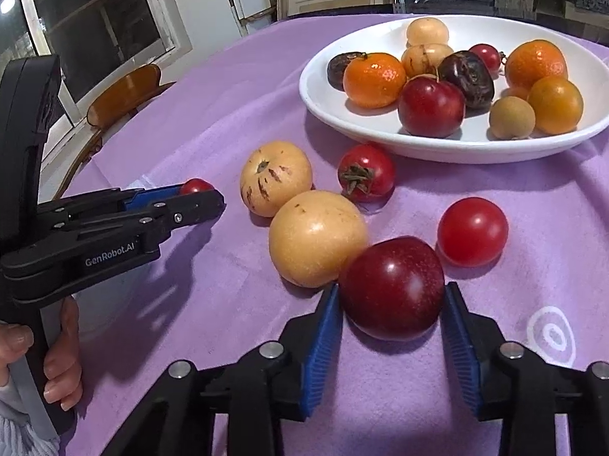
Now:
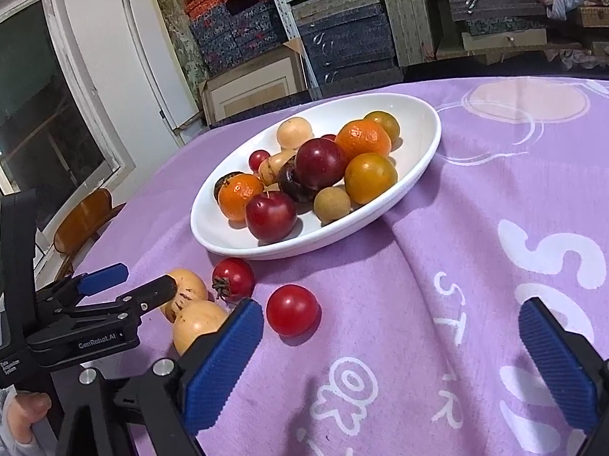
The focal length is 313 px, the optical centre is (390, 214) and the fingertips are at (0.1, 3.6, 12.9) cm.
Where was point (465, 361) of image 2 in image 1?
out of view
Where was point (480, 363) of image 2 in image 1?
out of view
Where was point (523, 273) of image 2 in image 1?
out of view
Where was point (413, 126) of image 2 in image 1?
[584, 71]
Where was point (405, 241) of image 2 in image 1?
[601, 185]
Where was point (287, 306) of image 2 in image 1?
[477, 227]
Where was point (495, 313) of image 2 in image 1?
out of view
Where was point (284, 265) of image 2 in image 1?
[439, 172]
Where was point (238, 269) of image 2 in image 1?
[380, 161]
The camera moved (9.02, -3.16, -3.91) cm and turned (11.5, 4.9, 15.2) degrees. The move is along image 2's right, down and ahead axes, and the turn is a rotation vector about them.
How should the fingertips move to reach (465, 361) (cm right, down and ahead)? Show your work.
In image 1: out of view, so can't triangulate
Estimated depth ≈ 12.6 cm
Right of the camera ≈ 3.3 cm
Down from the camera ≈ 6.6 cm
From the fingertips = (right, down, depth) − fingertips = (3.3, 6.6, 12.6) − (0.1, 3.6, 12.9) = (3.2, 3.0, -0.3) cm
Would closing now pinch that exact spot? no
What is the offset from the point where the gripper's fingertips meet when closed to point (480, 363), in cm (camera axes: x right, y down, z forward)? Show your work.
In image 1: out of view, so can't triangulate
Estimated depth ≈ 12.3 cm
Right of the camera ≈ 4.0 cm
Down from the camera ≈ 6.6 cm
From the fingertips = (right, down, depth) − fingertips = (4.0, 6.6, 12.3) − (0.1, 3.6, 12.9) = (3.9, 3.0, -0.6) cm
Would closing now pinch that exact spot? no
